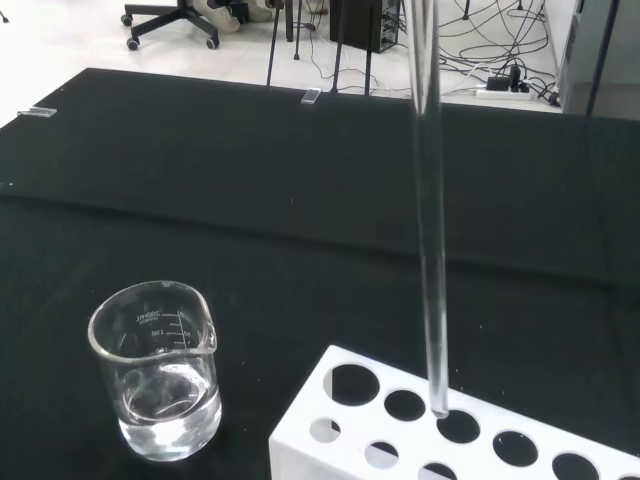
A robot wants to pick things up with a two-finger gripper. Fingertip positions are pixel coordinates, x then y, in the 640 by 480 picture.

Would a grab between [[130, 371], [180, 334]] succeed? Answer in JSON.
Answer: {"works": false, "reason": "too_narrow"}

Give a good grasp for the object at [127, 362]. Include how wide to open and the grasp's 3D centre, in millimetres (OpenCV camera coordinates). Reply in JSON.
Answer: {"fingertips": [[78, 373], [229, 332]], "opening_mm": 90, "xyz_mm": [-101, 68, 373]}

